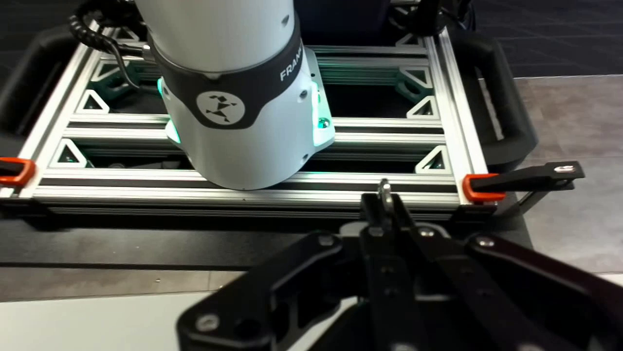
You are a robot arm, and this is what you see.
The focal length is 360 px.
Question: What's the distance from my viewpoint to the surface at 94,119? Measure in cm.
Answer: 42.1 cm

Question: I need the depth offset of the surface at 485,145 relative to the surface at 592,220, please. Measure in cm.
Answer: -86.7 cm

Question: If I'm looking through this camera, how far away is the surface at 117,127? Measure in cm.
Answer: 41.4 cm

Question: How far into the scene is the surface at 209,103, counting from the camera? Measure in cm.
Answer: 27.3 cm

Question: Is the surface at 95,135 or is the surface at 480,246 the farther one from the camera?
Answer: The surface at 95,135

